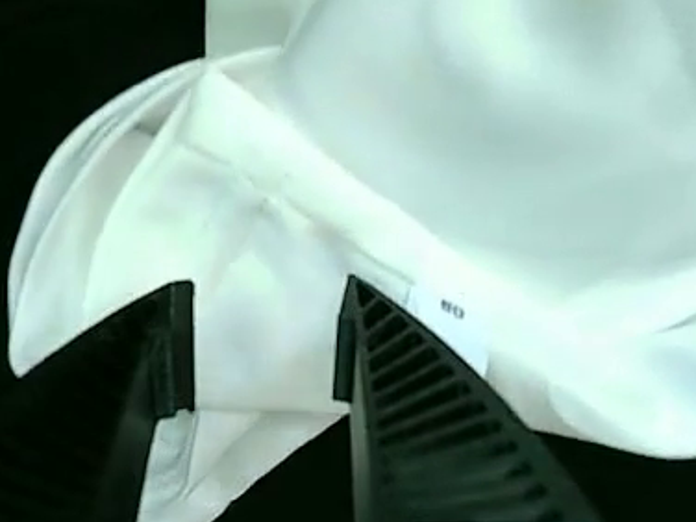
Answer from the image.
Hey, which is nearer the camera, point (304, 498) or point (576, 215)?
point (576, 215)
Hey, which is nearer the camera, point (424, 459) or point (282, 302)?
point (424, 459)
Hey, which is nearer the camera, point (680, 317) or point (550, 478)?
point (550, 478)
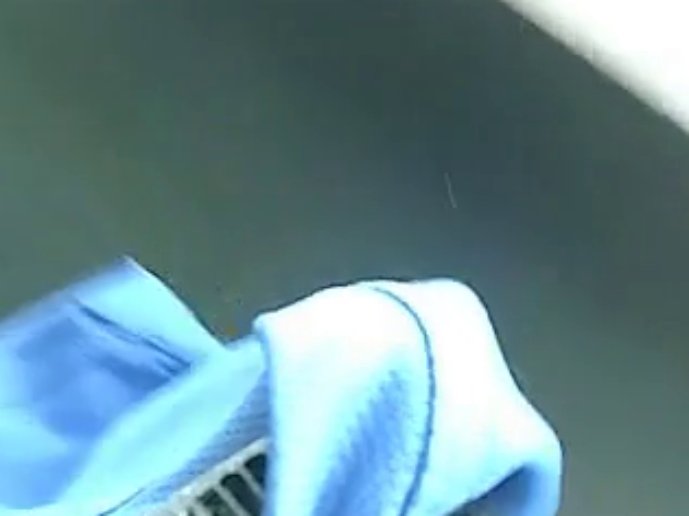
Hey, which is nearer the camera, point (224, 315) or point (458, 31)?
point (224, 315)
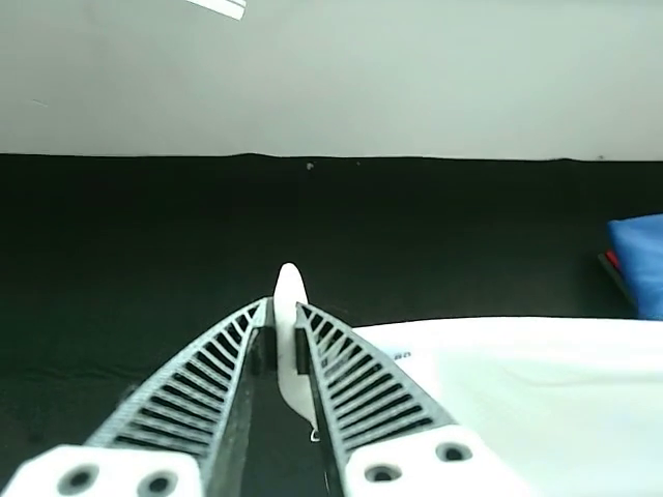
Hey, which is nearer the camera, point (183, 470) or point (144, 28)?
point (183, 470)
